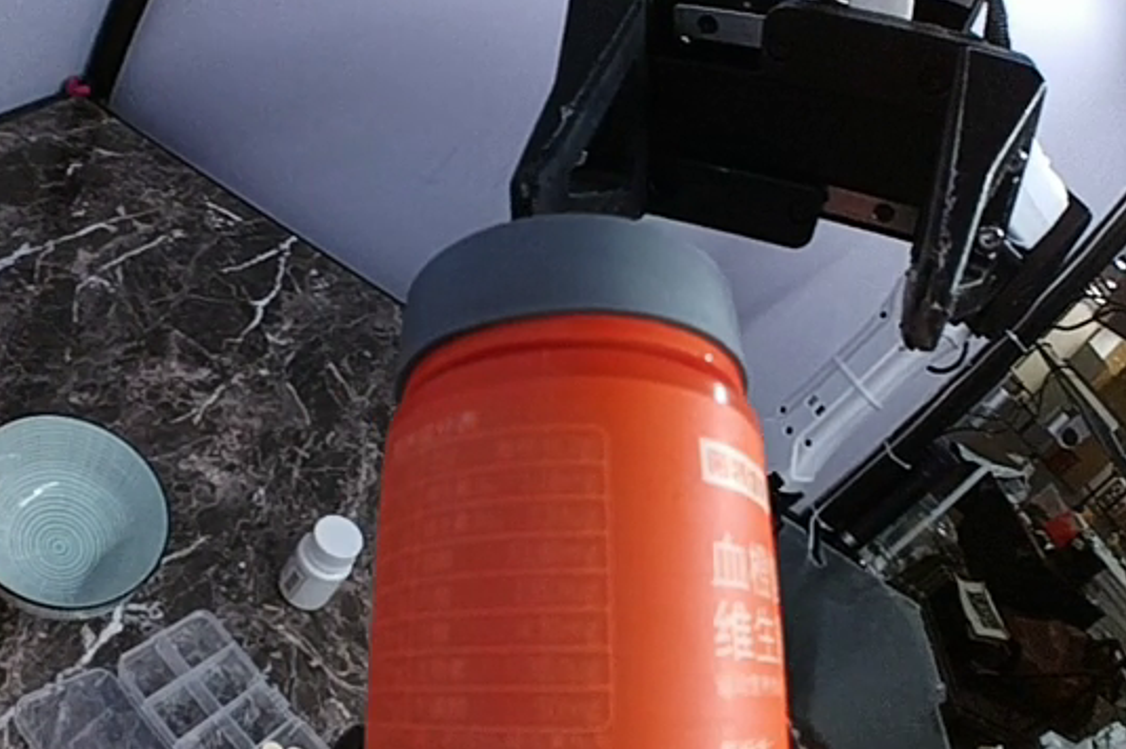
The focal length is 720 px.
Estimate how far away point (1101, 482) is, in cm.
354.9
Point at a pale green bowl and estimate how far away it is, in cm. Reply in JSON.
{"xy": [62, 508], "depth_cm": 31.5}
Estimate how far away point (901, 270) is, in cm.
72.0
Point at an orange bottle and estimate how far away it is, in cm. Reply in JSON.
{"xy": [575, 670], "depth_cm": 6.5}
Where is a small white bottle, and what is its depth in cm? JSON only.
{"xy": [329, 550], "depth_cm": 37.0}
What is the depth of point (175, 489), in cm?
39.8
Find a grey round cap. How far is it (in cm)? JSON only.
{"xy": [575, 264], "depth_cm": 8.5}
